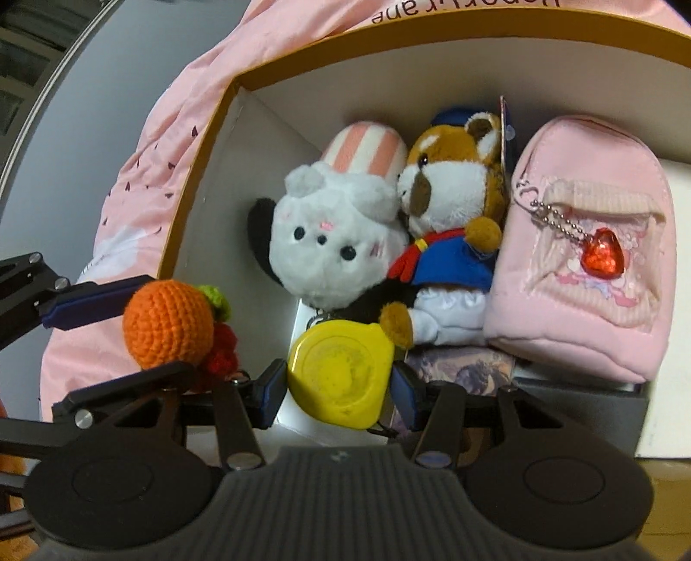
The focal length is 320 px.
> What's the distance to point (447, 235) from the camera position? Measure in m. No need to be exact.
0.14
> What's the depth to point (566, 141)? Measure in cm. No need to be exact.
11
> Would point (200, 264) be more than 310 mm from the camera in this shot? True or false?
False
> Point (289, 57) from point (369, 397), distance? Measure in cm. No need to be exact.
17
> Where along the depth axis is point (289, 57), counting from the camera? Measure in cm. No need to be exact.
13
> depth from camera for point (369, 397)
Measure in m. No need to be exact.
0.13
